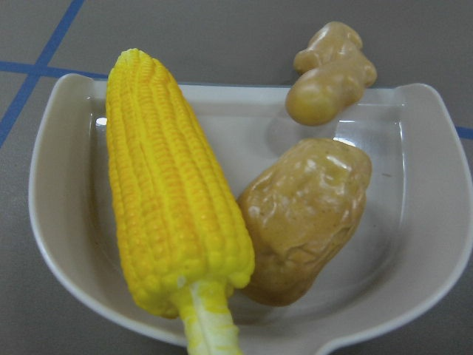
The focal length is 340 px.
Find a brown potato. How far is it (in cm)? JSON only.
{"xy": [303, 207], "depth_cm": 16.0}
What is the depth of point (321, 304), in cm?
19.4
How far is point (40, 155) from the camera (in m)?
0.183
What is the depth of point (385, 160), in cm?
24.1
